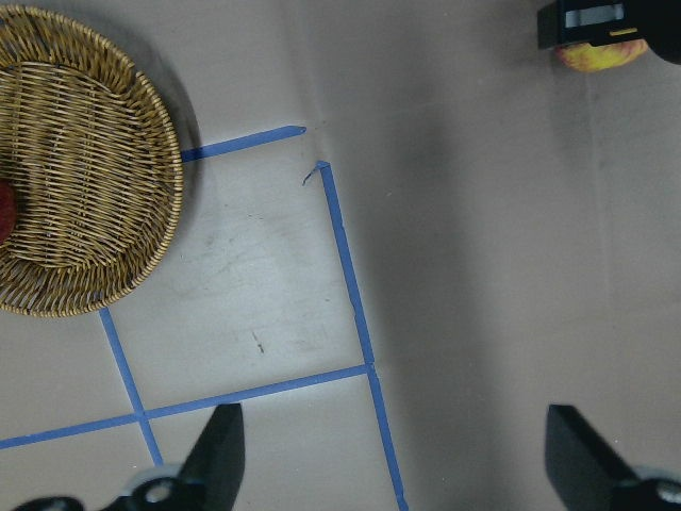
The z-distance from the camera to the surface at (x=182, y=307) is 18.8 inches.
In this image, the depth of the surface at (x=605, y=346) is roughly 19.6 inches.
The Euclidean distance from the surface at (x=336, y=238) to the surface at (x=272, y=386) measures 6.6 inches.
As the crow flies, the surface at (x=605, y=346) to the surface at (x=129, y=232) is 18.7 inches.
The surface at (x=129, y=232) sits 17.8 inches from the camera.
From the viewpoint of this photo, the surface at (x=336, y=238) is 18.1 inches away.
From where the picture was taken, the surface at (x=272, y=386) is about 19.8 inches away.
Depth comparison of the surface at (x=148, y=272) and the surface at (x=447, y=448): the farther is the surface at (x=447, y=448).
